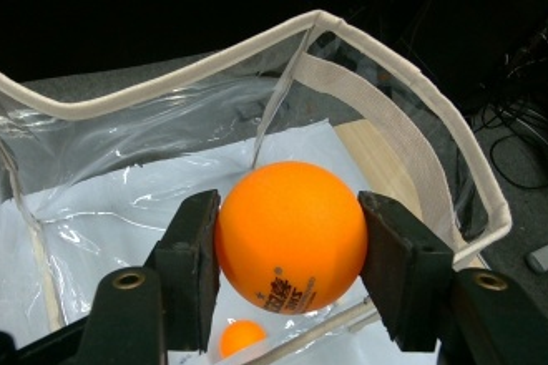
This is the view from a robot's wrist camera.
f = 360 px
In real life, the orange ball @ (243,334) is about 1.4 in long.
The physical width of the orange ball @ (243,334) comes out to 0.9 in.
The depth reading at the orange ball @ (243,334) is 11.6 in.
